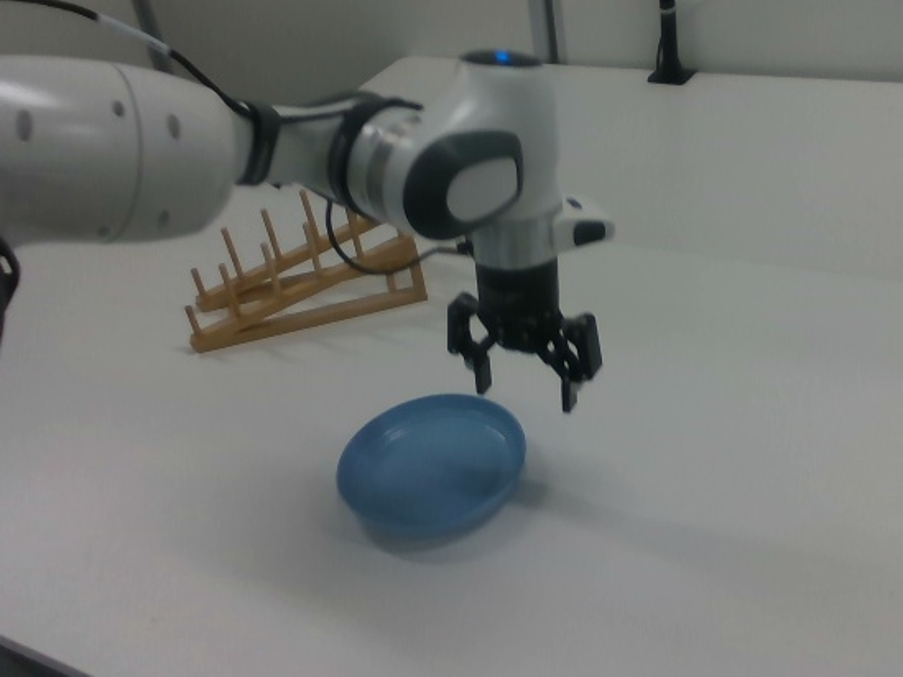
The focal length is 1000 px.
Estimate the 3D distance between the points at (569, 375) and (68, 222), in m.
0.484
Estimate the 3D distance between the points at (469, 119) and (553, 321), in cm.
22.4
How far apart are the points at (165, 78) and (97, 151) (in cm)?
7.5
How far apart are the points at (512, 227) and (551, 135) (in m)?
0.083
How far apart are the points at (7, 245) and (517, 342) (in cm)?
49.4
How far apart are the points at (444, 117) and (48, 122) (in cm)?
29.9
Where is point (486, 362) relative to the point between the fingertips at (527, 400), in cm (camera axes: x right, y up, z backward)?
-4.0, 3.7, -0.3
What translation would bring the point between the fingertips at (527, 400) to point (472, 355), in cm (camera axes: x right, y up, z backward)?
-5.2, 4.5, 1.6
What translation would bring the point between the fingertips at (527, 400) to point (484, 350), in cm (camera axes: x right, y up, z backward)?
-4.0, 5.0, 3.1
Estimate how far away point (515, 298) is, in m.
0.875
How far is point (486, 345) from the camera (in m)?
0.940
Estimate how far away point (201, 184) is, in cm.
59.7
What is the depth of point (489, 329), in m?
0.936
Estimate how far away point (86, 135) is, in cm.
54.4
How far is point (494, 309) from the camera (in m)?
0.888
